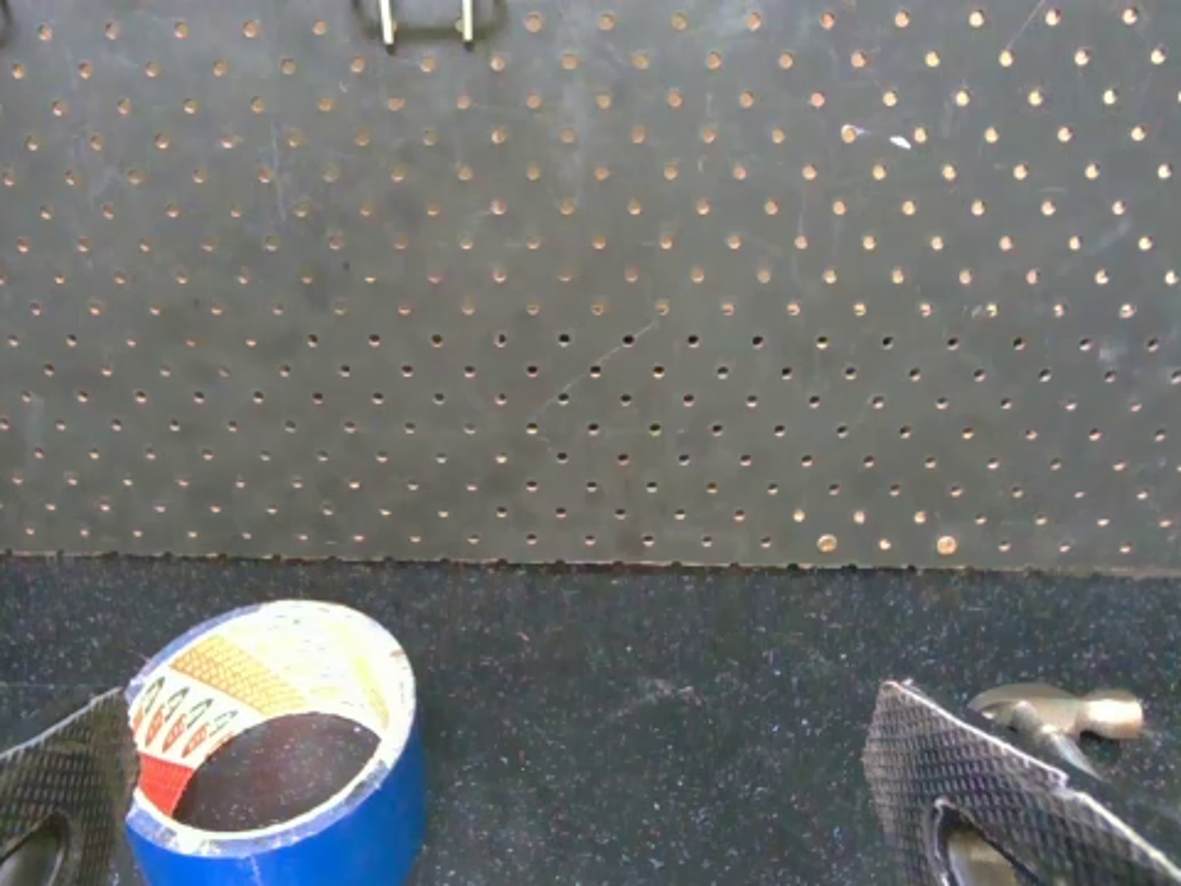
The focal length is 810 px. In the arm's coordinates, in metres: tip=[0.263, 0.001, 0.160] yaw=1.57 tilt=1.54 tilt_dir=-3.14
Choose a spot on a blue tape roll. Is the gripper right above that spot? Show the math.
Blue tape roll: pixel (274, 737)
Going straight down, the gripper lands: below the picture
Gap right in the picture ≈ -0.086 m
Gap up in the picture ≈ 0.123 m
Picture right, in the arm's axes = (cos(yaw), sin(yaw)) = (cos(1.57), sin(1.57)) = (0.001, 1.000)
Picture up, in the arm's axes = (-sin(yaw), cos(yaw)) = (-1.000, 0.001)
Move = gap right × picture right + gap up × picture up = -0.086 × (0.001, 1.000) + 0.123 × (-1.000, 0.001) = (-0.123, -0.086) m
Goal = tip + move = (0.263, 0.001) + (-0.123, -0.086) = (0.140, -0.085) m
Length of the move = √((-0.123)² + (-0.086)²) = 0.150 m
Lined up (within 0.02 m)? 0.150 ≥ 0.02, so no
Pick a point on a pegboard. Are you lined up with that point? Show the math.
Pegboard: pixel (707, 294)
Going straight down, the gripper lands: below the picture
Gap right in the picture ≈ 0.074 m
Gap up in the picture ≈ 0.235 m
Picture right, in the arm's axes = (cos(yaw), sin(yaw)) = (cos(1.57), sin(1.57)) = (0.001, 1.000)
Picture up, in the arm's axes = (-sin(yaw), cos(yaw)) = (-1.000, 0.001)
Move = gap right × picture right + gap up × picture up = 0.074 × (0.001, 1.000) + 0.235 × (-1.000, 0.001) = (-0.235, 0.074) m
Goal = tip + move = (0.263, 0.001) + (-0.235, 0.074) = (0.028, 0.075) m
Length of the move = √((-0.235)² + 0.074²) = 0.246 m
Lined up (within 0.02 m)? 0.246 ≥ 0.02, so no
